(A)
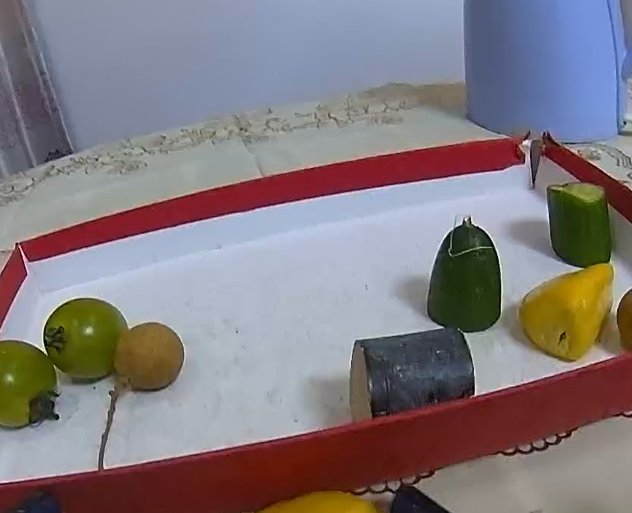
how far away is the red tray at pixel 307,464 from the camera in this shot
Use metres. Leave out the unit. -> 0.148
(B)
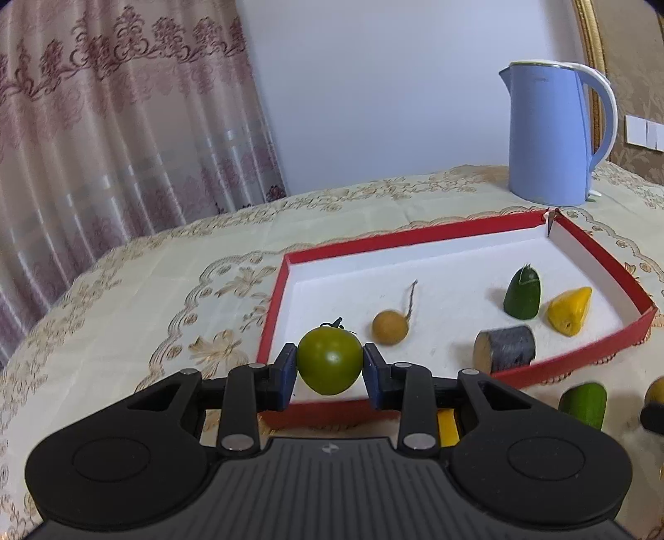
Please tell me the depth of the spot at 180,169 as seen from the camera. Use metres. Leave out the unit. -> 0.906
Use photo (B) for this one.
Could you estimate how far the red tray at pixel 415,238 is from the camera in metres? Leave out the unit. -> 0.316
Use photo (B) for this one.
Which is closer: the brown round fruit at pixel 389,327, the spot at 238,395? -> spot at 238,395
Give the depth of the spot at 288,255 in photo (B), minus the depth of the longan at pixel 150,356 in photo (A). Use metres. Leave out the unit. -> 0.125
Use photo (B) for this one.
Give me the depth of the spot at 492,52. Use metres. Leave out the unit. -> 0.790
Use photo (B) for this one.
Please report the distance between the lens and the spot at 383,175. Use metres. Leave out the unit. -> 1.202
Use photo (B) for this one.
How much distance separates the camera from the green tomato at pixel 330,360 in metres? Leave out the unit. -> 0.128
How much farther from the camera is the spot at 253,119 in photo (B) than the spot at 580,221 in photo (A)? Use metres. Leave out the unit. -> 0.914
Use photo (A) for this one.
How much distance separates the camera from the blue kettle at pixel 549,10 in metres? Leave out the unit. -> 0.412
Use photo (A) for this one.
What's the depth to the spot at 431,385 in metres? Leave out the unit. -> 0.159
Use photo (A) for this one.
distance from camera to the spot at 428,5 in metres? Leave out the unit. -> 1.112
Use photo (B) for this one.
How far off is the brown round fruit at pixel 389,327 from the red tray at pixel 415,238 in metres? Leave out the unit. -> 0.130
